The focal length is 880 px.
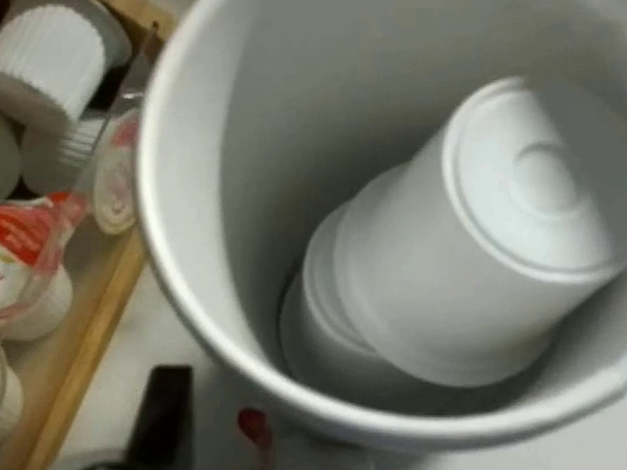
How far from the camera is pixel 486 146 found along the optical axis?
0.144 metres

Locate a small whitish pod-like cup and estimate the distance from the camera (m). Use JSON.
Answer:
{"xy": [50, 60], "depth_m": 0.221}

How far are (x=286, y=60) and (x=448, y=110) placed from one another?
0.113ft

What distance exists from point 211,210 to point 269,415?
9.2 cm

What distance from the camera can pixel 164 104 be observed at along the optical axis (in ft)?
0.446

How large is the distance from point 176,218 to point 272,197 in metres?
0.054

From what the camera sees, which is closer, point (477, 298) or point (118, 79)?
point (477, 298)

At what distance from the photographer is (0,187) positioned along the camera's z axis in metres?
0.229

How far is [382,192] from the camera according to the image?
0.549 ft

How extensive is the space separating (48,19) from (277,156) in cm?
8.0

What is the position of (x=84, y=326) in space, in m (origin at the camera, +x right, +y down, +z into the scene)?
(-0.064, 0.025, 0.239)

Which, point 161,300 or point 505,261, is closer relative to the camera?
point 505,261

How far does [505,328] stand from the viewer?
0.504 ft

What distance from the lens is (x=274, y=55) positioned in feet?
0.530

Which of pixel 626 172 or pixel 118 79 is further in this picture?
pixel 118 79

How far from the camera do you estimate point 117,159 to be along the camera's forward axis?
241 millimetres

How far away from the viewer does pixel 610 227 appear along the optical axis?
14.2 cm

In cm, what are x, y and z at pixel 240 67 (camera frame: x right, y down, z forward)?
(-1.3, -3.0, 15.7)
